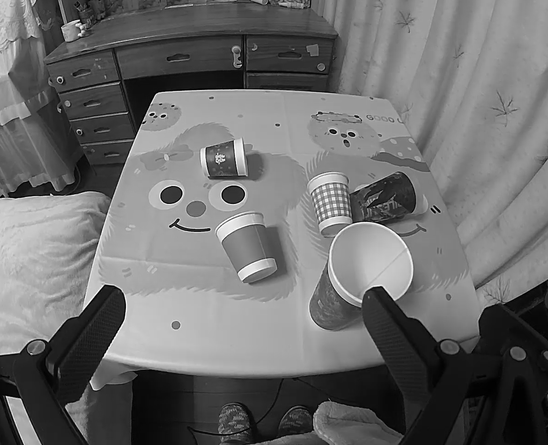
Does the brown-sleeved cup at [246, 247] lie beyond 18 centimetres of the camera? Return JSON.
{"answer": true}

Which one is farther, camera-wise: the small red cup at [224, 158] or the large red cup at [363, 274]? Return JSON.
{"answer": "small red cup"}

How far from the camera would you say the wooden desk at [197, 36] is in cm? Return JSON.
{"answer_cm": 85.8}

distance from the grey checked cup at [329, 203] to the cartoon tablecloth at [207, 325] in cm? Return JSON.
{"answer_cm": 26.5}

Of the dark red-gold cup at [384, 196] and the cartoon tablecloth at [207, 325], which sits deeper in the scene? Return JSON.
{"answer": "dark red-gold cup"}

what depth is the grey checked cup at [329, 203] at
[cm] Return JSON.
{"answer_cm": 44.6}

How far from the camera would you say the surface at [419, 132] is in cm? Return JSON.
{"answer_cm": 64.7}

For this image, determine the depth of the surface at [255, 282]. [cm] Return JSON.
{"answer_cm": 42.6}

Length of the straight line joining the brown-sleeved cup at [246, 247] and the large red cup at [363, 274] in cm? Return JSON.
{"answer_cm": 16.8}

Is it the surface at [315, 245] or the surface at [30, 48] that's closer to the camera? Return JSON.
{"answer": "surface at [315, 245]"}

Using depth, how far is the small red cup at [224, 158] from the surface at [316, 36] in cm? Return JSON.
{"answer_cm": 78.5}

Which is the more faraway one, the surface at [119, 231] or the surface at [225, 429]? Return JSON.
{"answer": "surface at [225, 429]"}

